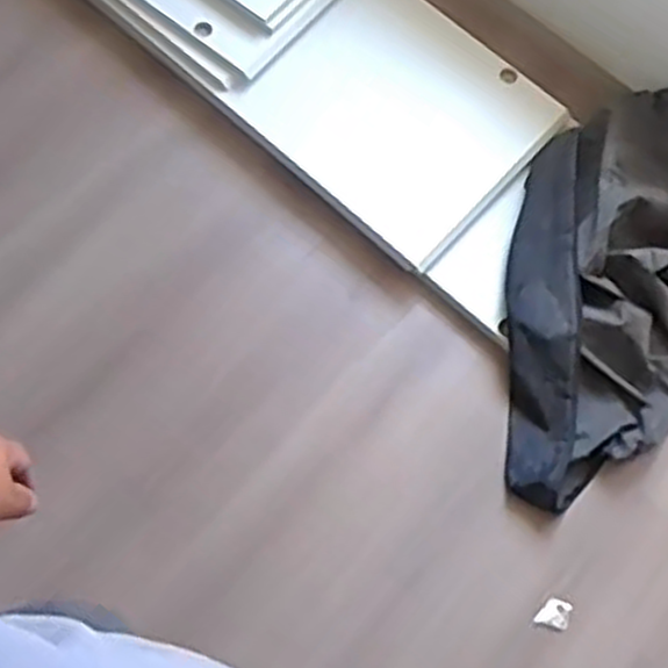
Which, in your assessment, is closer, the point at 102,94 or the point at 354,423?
the point at 354,423

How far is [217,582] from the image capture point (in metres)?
1.517

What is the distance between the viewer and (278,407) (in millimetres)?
1626

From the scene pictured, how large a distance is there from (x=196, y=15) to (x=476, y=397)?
93.6 cm

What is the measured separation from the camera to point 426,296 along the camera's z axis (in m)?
1.728

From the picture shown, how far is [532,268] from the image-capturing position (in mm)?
1679

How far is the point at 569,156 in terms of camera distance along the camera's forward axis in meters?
1.752

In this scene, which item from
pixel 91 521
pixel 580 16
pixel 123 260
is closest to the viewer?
pixel 91 521

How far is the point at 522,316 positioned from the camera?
164.2 centimetres

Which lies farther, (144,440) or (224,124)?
(224,124)

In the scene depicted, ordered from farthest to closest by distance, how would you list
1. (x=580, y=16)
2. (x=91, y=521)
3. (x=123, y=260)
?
1. (x=580, y=16)
2. (x=123, y=260)
3. (x=91, y=521)

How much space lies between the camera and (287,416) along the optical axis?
5.308 feet

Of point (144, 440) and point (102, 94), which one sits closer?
point (144, 440)

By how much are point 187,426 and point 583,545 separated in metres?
0.697

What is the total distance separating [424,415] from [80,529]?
591mm

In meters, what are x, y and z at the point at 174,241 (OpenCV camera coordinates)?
(-0.302, -0.182, 1.749)

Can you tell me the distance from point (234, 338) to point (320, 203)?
323 mm

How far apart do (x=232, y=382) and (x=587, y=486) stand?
25.11 inches

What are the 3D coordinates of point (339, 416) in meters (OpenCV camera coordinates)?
(0.010, 0.135, 1.614)

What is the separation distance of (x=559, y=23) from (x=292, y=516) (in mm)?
1757

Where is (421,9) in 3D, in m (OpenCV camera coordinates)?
(0.184, -0.688, 1.883)

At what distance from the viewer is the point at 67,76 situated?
6.255 feet

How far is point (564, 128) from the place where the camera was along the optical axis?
5.919 ft
